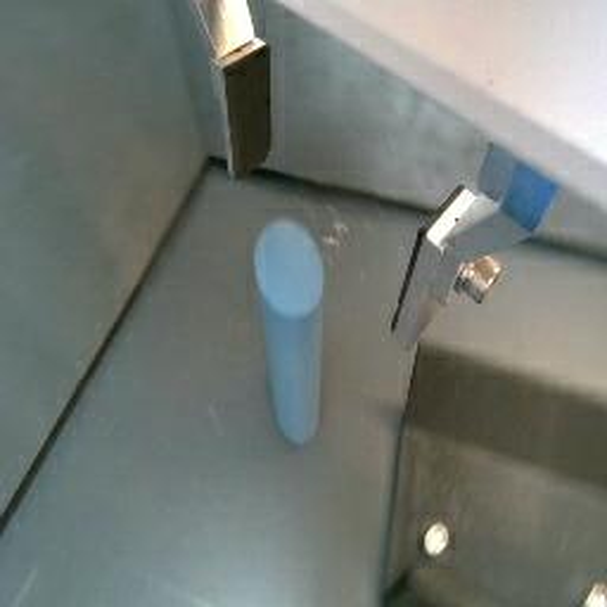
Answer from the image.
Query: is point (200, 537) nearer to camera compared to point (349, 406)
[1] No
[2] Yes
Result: 2
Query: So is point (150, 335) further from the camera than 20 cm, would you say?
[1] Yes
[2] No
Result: 1
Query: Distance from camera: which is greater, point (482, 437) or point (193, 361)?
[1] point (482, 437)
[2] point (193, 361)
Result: 2
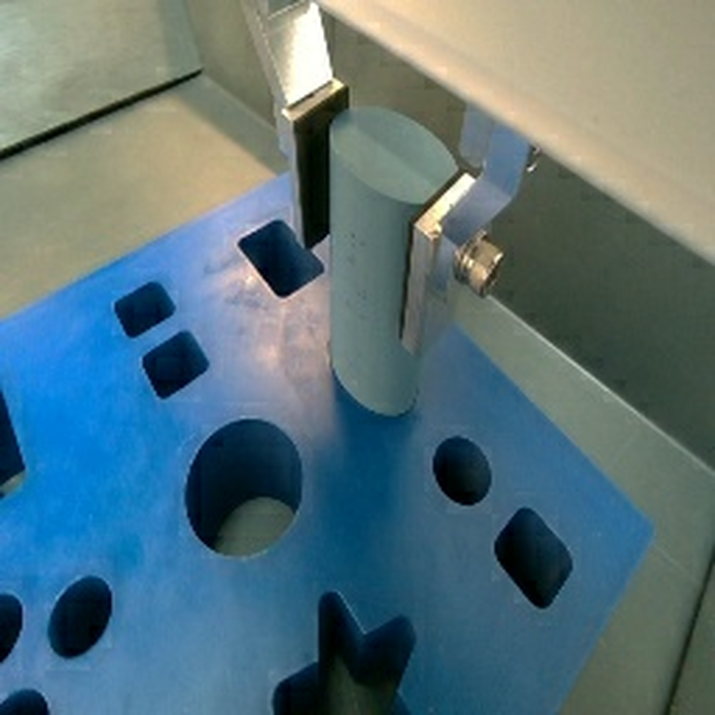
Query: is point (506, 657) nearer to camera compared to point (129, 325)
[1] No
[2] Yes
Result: 2
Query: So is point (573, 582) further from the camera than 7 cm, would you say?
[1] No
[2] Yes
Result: 2
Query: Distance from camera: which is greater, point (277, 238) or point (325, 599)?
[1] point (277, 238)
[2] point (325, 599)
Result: 1
